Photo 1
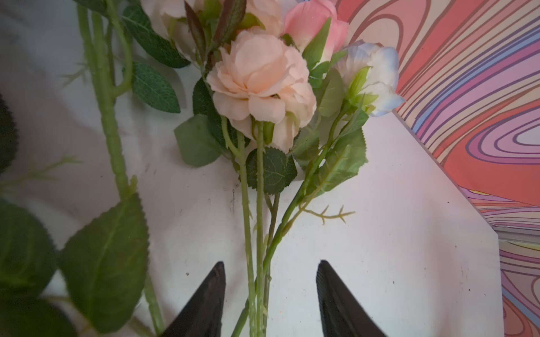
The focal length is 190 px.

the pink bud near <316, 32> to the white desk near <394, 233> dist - 254 millimeters
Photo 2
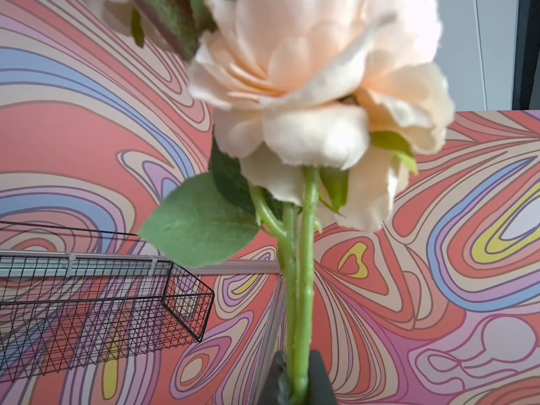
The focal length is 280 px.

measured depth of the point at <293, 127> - 66 millimeters
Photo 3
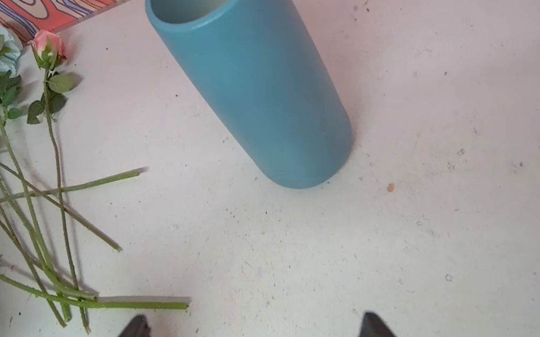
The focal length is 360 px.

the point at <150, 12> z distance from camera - 185 millimeters
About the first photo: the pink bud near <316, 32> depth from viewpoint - 154 millimeters
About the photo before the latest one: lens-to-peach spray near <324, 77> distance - 64 millimeters
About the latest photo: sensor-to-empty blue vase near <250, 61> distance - 196 millimeters
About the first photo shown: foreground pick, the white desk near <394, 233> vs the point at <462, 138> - The white desk near <394, 233>
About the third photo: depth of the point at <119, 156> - 470 millimeters
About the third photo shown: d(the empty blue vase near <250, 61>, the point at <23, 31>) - 735 millimeters
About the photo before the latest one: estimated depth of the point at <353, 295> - 742 millimeters
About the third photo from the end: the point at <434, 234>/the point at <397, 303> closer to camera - The point at <397, 303>
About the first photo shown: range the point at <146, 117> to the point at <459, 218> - 566 millimeters
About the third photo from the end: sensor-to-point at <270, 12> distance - 105 millimeters
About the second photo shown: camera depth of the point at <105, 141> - 525 millimeters
